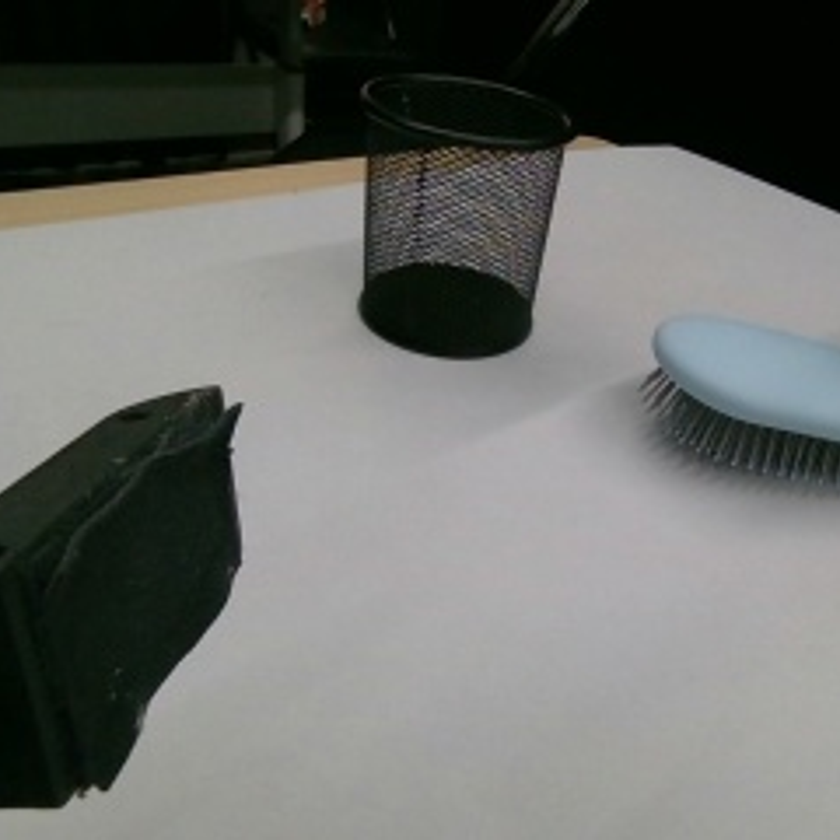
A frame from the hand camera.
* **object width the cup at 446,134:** 7.6 cm.
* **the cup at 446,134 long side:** 12.4 cm.
